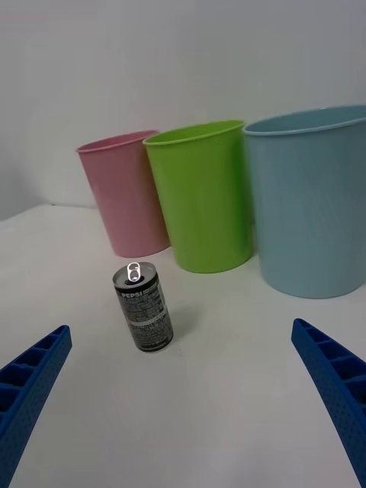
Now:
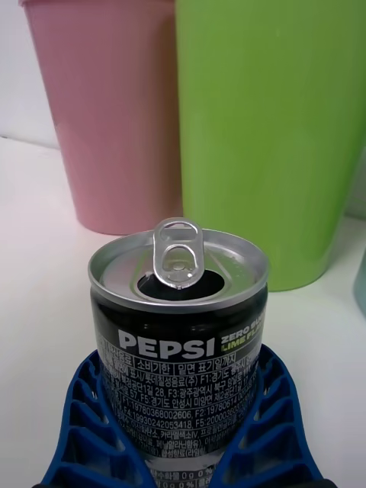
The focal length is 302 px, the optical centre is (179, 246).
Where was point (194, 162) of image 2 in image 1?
[167, 213]
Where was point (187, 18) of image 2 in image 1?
[151, 158]
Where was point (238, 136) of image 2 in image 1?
[180, 201]
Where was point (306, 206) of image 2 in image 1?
[220, 226]
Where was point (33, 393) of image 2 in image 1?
[107, 324]
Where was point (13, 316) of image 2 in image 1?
[90, 300]
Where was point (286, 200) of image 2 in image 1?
[209, 225]
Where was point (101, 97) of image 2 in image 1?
[119, 188]
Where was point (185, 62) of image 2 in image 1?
[154, 173]
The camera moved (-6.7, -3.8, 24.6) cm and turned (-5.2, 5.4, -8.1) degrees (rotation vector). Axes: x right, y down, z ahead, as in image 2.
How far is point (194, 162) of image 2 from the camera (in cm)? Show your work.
Same point in image 1: (167, 213)
Lens distortion: small
Corrected for the turn = (167, 213) rotated by (5.2, -5.4, 8.1) degrees = (145, 181)
Disparity in x = 145 − 194 = -49 px
Pixels from centre = 145 − 179 = -34 px
Depth = (focal length × move right − pixels from centre × move ahead) ÷ disparity = (302 × (-6.7) − (-34) × 24.6) ÷ (-49) = (-2023.4 − (-836.4)) ÷ (-49) = -1187 ÷ (-49) = 24.2 cm
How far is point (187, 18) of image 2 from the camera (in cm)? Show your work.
Same point in image 1: (151, 158)
Lens distortion: too large to triangulate
Estimated depth ≈ 18.3 cm
